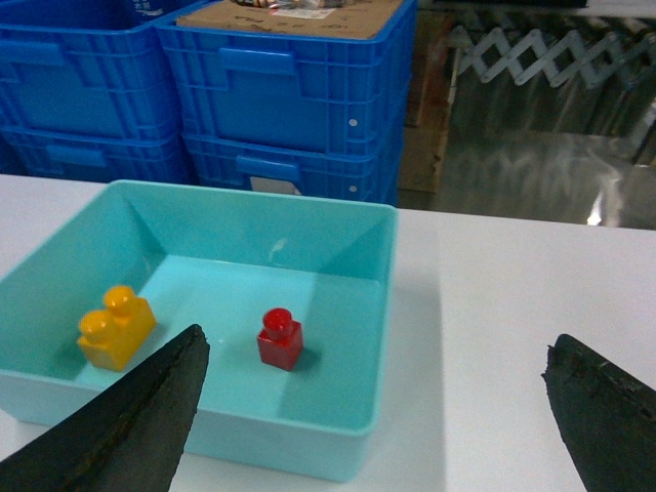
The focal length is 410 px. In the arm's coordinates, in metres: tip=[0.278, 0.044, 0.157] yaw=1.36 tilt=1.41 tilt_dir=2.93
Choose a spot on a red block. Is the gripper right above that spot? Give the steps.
Red block: at (279, 339)
Going straight down, the gripper lands: below the image
Gap right in the image ≈ -0.059 m
Gap up in the image ≈ 0.167 m
Image right, in the arm's axes = (cos(yaw), sin(yaw)) = (cos(1.36), sin(1.36)) = (0.209, 0.978)
Image up, in the arm's axes = (-sin(yaw), cos(yaw)) = (-0.978, 0.209)
Move = gap right · image right + gap up · image up = -0.059 · (0.209, 0.978) + 0.167 · (-0.978, 0.209) = (-0.176, -0.023) m
Target = tip + move = (0.278, 0.044) + (-0.176, -0.023) = (0.102, 0.021) m
Length of the move = √((-0.176)² + (-0.023)²) = 0.177 m
Lined up (within 0.02 m)? 0.177 ≥ 0.02, so no
